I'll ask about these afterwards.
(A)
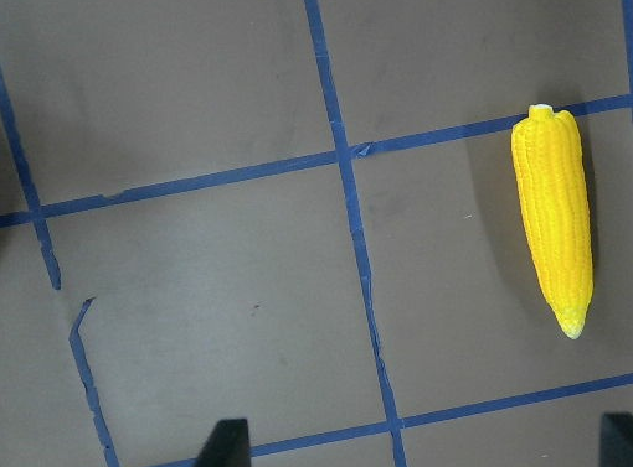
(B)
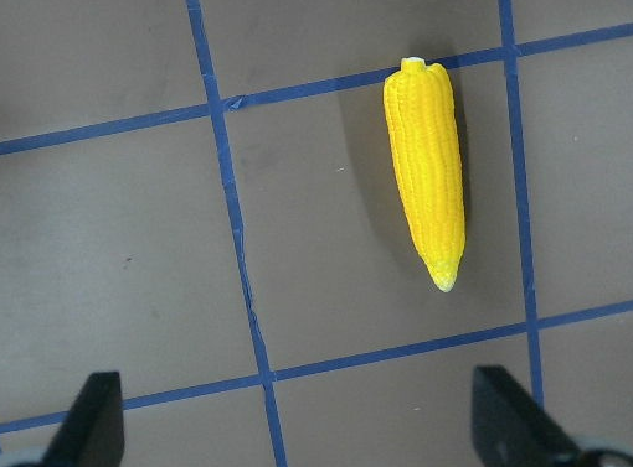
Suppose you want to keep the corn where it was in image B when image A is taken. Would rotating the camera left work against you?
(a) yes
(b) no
a
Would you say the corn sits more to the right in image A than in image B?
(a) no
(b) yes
b
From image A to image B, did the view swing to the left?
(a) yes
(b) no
b
